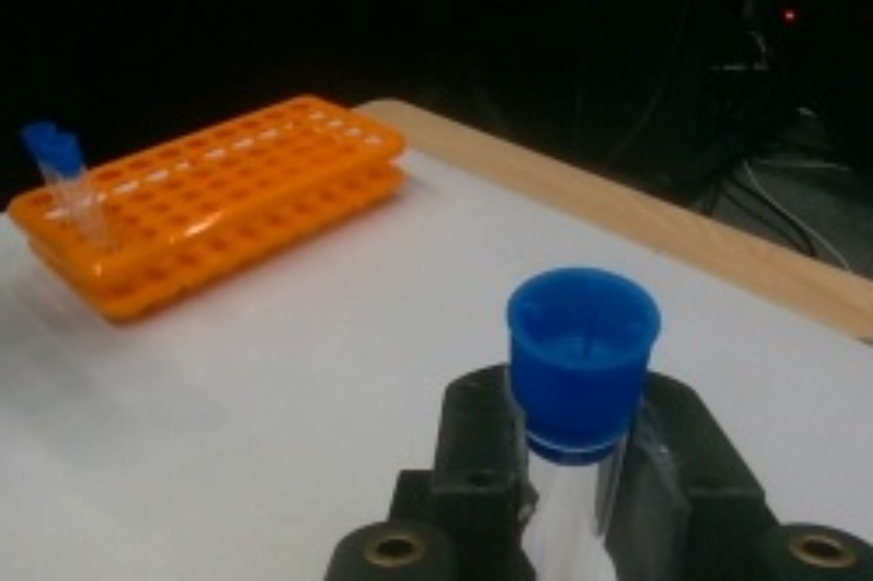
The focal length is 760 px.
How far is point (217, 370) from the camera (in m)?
0.428
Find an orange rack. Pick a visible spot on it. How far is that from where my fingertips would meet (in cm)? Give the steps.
Where the fingertips would meet: at (548, 450), depth ≈ 11.2 cm
Orange rack: at (217, 196), depth ≈ 48.1 cm
Ahead = object depth - fingertip depth = 48.1 - 11.2 = 36.9 cm
Right of the fingertips ≈ -18.2 cm
Down from the fingertips ≈ -13.5 cm
Total distance = √(ahead² + right² + down²) = √(36.9² + (-18.2)² + (-13.5)²) = 43.3 cm
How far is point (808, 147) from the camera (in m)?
2.032
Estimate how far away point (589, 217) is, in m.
0.581
